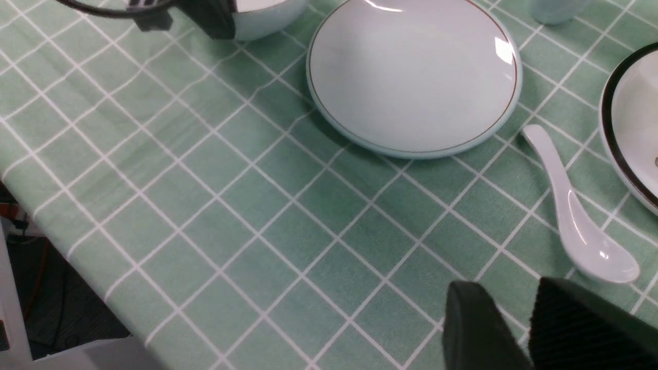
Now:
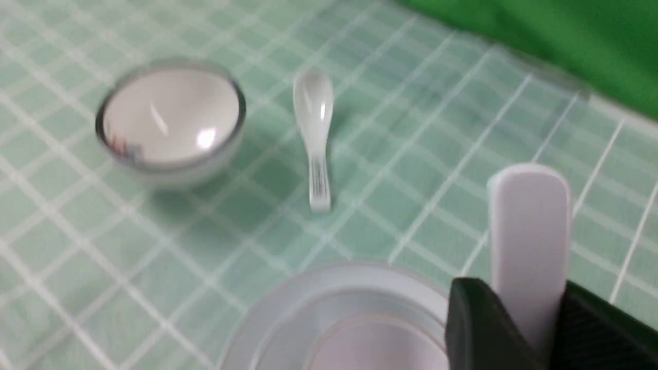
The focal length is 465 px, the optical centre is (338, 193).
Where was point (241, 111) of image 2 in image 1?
out of view
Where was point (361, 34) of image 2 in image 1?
out of view
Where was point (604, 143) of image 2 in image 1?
out of view
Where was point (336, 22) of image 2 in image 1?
out of view
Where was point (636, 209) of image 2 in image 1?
out of view
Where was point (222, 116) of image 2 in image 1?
out of view
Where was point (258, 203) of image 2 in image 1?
out of view
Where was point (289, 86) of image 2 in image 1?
out of view
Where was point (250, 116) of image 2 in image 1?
out of view
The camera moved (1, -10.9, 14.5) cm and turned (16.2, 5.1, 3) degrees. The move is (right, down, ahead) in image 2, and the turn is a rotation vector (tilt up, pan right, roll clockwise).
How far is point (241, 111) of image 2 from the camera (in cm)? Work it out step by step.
Same point in image 1: out of view, so can't triangulate
Estimated depth ≈ 37.1 cm
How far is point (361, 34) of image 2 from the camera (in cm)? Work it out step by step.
Same point in image 1: out of view, so can't triangulate
Estimated depth ≈ 51.8 cm
